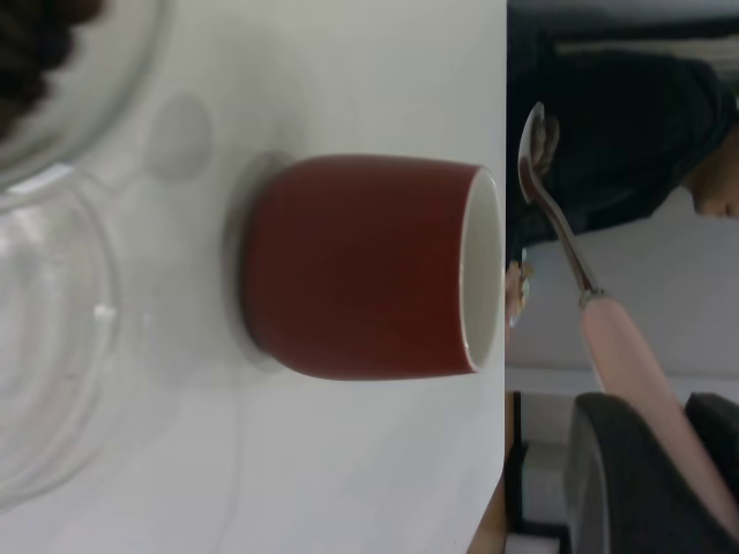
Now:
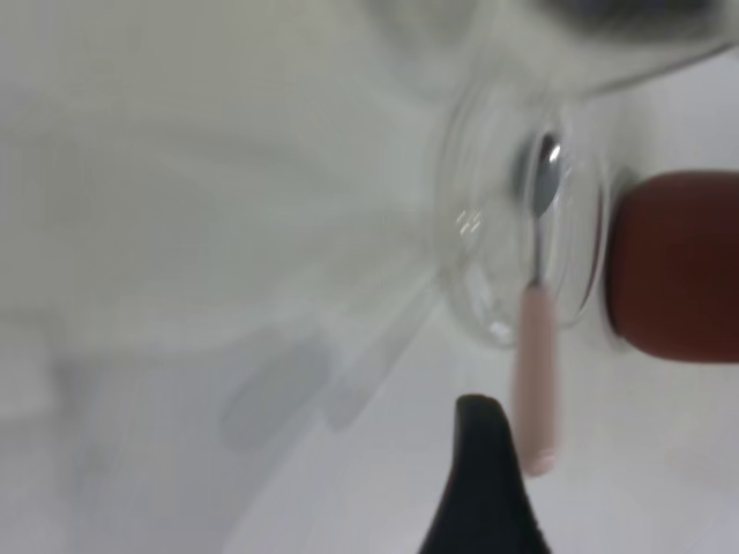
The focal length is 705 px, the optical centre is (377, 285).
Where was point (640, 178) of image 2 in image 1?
[291, 156]
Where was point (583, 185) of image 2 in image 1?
[178, 201]
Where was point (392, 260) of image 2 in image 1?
out of view
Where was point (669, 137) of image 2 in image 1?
[338, 92]
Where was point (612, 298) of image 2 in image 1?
[252, 323]
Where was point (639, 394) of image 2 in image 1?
[326, 395]
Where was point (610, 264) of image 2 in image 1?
[243, 284]
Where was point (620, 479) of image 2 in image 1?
[307, 498]
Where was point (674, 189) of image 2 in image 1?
[306, 188]
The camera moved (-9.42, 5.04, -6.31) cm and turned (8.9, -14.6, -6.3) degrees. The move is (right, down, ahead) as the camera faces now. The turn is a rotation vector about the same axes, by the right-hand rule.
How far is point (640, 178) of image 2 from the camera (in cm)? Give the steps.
In image 1: (291, 156)
Lens distortion: small
With the camera's turn undone = (291, 156) rotated by (-8.9, 14.6, 6.3) degrees = (480, 268)
Disparity in x = 480 - 640 = -160 px
Pixels from centre = 480 - 377 = 103 px
Depth = (focal length × move right - pixels from centre × move ahead) / disparity = (705 × (-9.42) - 103 × (-6.31)) / (-160) = (-6641.1 - (-649.93)) / (-160) = -5991.17 / (-160) = 37.4 cm
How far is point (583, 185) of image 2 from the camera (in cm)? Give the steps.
In image 1: (178, 201)
Lens distortion: small
With the camera's turn undone = (178, 201) rotated by (-8.9, 14.6, 6.3) degrees = (367, 302)
Disparity in x = 367 - 583 = -216 px
Pixels from centre = 367 - 377 = -10 px
Depth = (focal length × move right - pixels from centre × move ahead) / disparity = (705 × (-9.42) - (-10) × (-6.31)) / (-216) = (-6641.1 - 63.1) / (-216) = -6704.2 / (-216) = 31.0 cm
